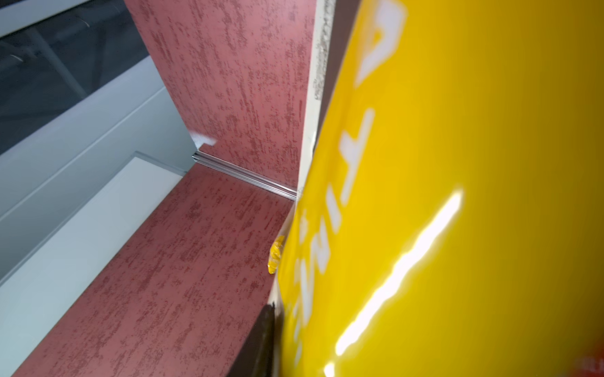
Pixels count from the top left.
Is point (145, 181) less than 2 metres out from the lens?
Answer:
yes
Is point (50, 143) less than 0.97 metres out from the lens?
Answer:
no
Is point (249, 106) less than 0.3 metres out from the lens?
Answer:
no
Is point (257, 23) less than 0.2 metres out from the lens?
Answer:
no
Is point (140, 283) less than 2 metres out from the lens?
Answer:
yes
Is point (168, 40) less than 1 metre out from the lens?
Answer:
yes
